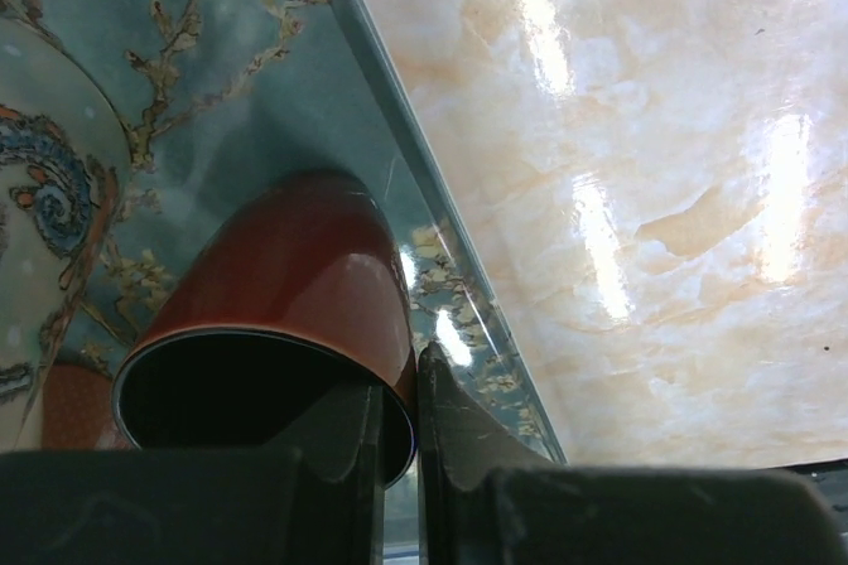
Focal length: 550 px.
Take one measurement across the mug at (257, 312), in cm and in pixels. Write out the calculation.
True span ~ 5.3 cm
Endpoints: (168, 299), (410, 335)
Span in pixels = sqrt((410 - 168)**2 + (335 - 299)**2) = 245 px
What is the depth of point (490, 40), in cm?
14.7
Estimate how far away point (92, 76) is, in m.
0.151
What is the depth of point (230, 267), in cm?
11.7
